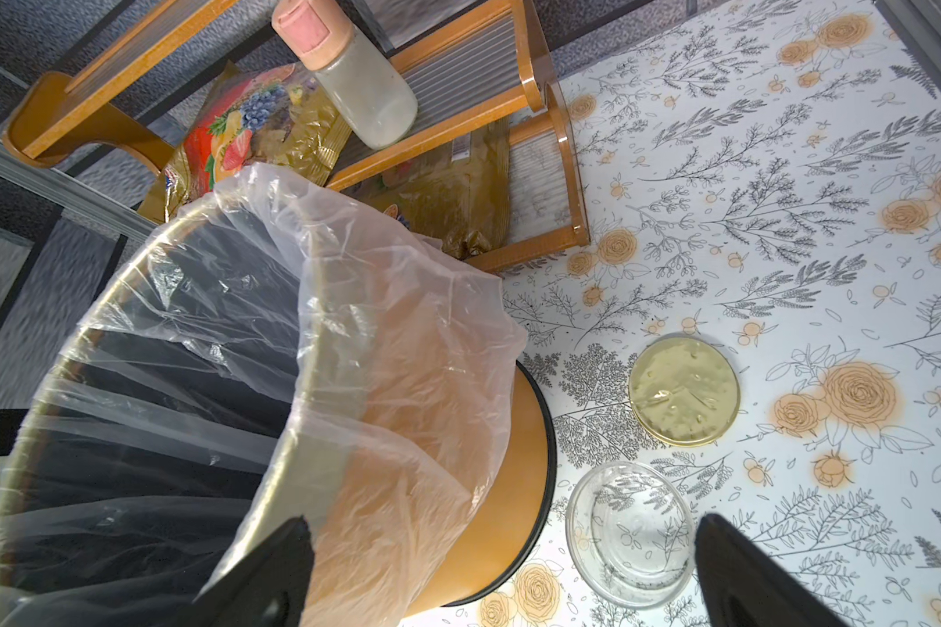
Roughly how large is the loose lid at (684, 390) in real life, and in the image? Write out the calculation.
Real size ≈ 8.4 cm
Edges: (646, 429), (721, 354)
Apparent size = √((721 - 646)² + (429 - 354)²) = 106 px
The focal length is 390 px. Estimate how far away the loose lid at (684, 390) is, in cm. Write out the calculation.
Depth = focal length · real size / apparent size = 390 · 8.4 / 106 = 30.9 cm
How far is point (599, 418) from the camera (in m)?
0.35
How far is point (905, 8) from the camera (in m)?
0.38
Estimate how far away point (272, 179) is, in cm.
18.8
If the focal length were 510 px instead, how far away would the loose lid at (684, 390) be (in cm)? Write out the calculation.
Depth = focal length · real size / apparent size = 510 · 8.4 / 106 = 40.4 cm
